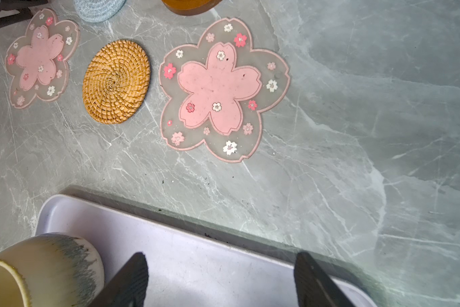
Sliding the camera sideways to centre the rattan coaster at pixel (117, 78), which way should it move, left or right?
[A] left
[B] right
A

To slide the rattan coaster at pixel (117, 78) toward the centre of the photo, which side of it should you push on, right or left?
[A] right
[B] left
B

